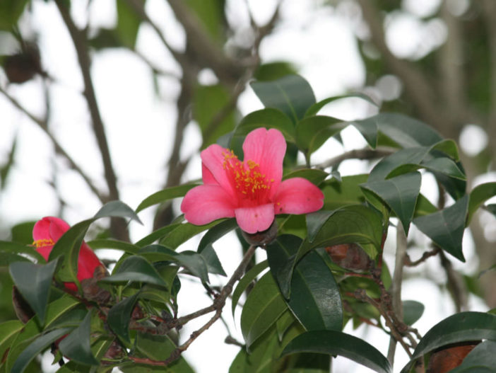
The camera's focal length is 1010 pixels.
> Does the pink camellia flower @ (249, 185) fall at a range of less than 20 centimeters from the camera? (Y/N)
N
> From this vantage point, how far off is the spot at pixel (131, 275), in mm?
About 413 millimeters
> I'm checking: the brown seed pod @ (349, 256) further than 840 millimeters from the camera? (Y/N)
N
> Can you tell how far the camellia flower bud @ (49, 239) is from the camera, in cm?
About 49 centimeters
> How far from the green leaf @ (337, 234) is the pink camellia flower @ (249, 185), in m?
About 0.06 meters
